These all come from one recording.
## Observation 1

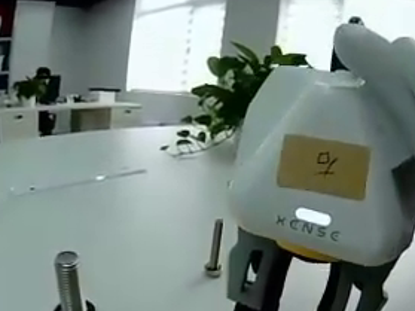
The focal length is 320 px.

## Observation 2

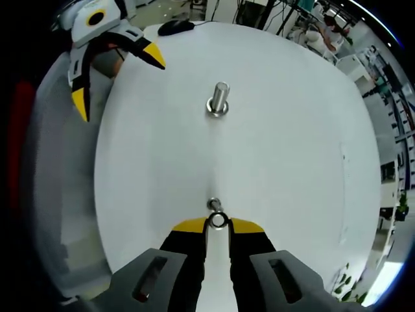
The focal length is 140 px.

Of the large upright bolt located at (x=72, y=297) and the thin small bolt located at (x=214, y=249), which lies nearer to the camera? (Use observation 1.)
The large upright bolt

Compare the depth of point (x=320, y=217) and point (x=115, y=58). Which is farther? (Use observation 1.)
Point (x=115, y=58)

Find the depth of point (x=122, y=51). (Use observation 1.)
About 189.1 inches

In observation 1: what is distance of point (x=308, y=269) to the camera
About 13.3 inches

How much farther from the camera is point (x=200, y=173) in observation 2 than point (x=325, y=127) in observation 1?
4.7 inches

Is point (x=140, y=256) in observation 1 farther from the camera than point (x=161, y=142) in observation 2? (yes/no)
Yes

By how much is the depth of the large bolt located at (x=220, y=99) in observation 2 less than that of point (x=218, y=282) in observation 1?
4.8 inches

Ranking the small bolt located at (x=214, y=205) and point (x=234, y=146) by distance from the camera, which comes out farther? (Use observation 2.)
Point (x=234, y=146)

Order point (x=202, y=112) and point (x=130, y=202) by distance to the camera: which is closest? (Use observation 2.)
Point (x=130, y=202)

